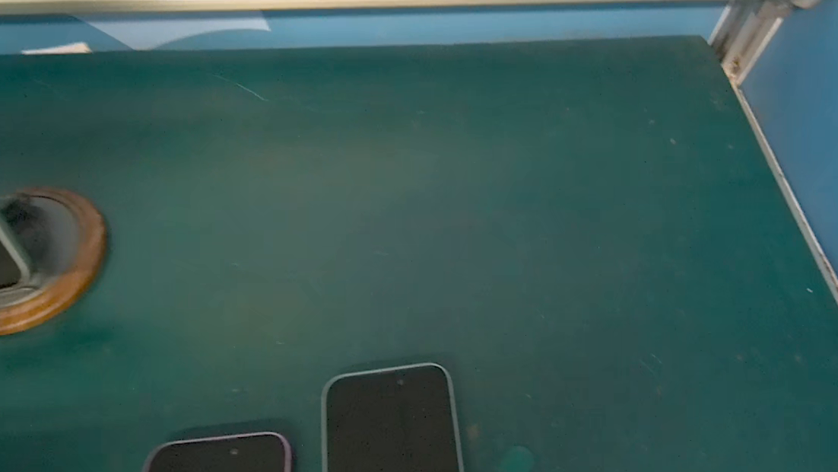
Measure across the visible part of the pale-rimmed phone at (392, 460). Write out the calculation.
Physical span: about 7.2 cm
Edges: (324, 463), (460, 458)
Apparent span = sqrt((460 - 324)^2 + (463 - 458)^2) = 136 px
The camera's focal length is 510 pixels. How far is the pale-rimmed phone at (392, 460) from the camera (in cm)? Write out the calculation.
Distance from the camera = focal length * physical span / apparent span = 510 * 7.2 / 136 = 27.0 cm
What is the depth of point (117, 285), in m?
0.309
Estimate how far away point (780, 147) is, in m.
0.432
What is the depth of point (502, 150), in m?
0.380
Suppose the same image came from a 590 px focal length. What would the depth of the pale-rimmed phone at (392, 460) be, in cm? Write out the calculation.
Distance from the camera = focal length * physical span / apparent span = 590 * 7.2 / 136 = 31.2 cm
